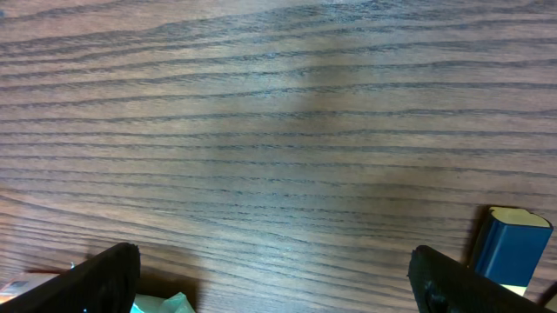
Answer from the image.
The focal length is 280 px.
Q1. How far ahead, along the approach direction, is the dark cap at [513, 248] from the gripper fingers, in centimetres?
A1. Around 2.6 centimetres forward.

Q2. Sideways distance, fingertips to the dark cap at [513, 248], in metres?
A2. 0.107 metres to the right, more or less.

